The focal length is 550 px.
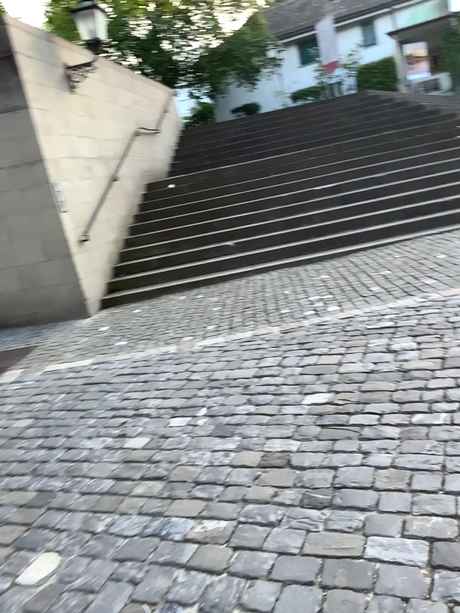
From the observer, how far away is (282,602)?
173 centimetres

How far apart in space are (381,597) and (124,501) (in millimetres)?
1252

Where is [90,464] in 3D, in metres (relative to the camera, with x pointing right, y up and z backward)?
(-0.73, -0.83, -2.92)

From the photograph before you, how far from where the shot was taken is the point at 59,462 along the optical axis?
3033 millimetres

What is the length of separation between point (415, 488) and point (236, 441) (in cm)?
99

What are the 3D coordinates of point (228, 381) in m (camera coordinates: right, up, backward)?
(-0.01, -0.50, -3.68)

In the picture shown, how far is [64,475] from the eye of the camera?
2878 millimetres

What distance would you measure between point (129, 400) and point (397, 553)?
2287 millimetres

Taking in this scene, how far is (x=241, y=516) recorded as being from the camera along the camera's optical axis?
220cm

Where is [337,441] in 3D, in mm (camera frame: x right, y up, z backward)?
(499, -628, -2573)

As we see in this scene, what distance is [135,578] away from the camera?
199 centimetres

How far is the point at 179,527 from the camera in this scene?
223cm

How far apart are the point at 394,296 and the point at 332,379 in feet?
5.52

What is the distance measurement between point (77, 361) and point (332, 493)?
10.9ft

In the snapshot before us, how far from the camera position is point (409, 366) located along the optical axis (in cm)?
320

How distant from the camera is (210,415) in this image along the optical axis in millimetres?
3215

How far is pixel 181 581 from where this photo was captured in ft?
6.32

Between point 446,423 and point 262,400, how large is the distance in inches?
43.0
